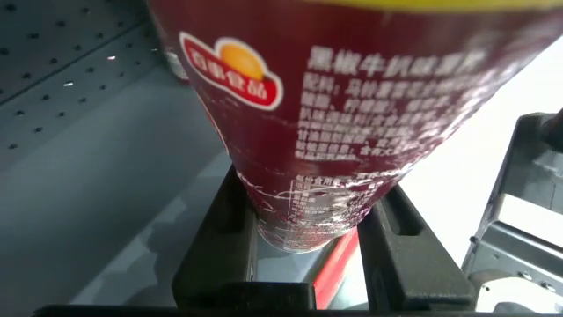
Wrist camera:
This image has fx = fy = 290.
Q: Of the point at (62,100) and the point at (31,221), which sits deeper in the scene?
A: point at (62,100)
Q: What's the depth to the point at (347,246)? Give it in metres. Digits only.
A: 0.246
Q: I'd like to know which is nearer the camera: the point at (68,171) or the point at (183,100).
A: point at (68,171)
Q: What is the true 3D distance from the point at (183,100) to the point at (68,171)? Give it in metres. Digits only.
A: 0.134
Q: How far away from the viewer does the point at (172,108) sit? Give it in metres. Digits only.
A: 0.323
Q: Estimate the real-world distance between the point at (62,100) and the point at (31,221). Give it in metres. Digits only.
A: 0.120
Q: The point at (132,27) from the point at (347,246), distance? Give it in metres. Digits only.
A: 0.315
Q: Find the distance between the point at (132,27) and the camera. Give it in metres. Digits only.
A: 0.310
